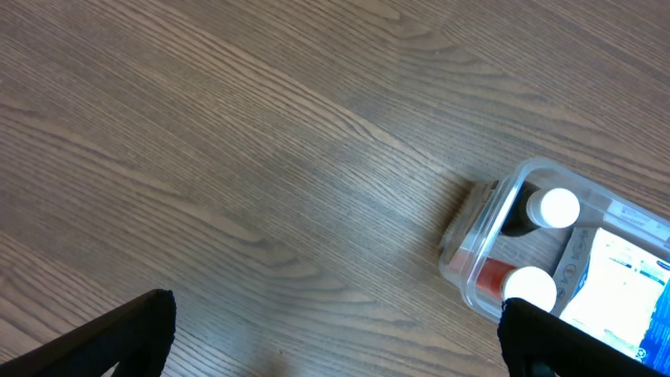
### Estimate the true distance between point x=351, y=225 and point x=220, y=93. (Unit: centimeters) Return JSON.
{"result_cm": 19.3}

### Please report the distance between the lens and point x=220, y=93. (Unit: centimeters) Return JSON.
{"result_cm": 35.3}

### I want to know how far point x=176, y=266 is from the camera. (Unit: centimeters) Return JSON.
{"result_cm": 34.3}

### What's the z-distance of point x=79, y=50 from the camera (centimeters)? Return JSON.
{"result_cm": 34.8}

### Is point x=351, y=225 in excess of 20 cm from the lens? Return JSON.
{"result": true}

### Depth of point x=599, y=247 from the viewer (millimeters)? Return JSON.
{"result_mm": 326}

